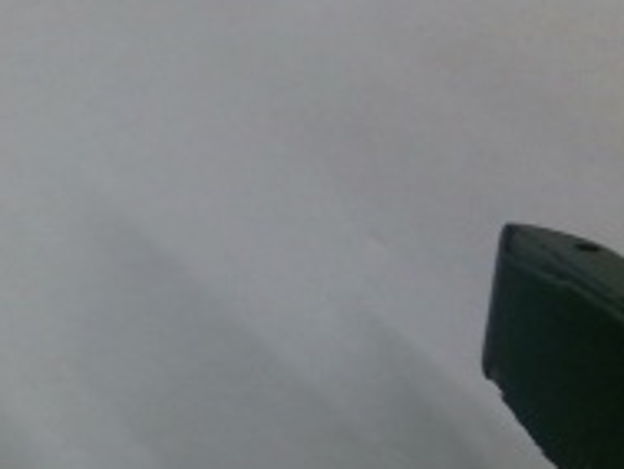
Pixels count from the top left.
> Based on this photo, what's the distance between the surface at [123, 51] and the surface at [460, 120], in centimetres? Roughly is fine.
My estimate is 7cm.
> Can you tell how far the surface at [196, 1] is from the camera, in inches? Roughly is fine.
Depth: 6in.
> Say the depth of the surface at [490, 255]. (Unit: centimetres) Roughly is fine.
14cm, roughly.
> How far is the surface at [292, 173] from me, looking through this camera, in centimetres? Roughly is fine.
The depth is 15cm.
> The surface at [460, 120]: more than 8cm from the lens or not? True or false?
True
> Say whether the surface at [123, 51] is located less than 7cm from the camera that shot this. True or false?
False
